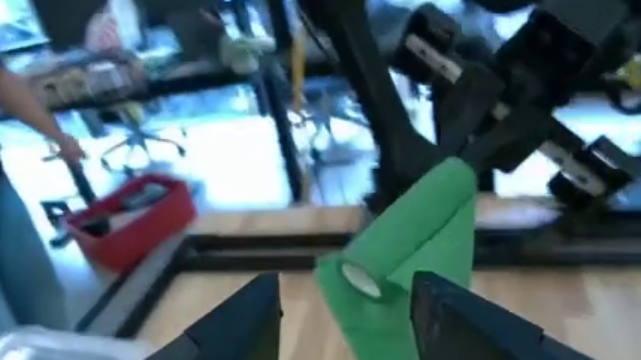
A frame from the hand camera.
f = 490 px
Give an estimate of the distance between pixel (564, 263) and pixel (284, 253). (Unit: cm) 38.3
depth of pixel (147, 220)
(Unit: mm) 2459
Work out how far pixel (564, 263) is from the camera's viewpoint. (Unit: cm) 60.4
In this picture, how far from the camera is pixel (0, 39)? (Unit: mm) 3649
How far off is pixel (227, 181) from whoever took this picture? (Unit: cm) 307.4
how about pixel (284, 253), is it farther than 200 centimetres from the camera no
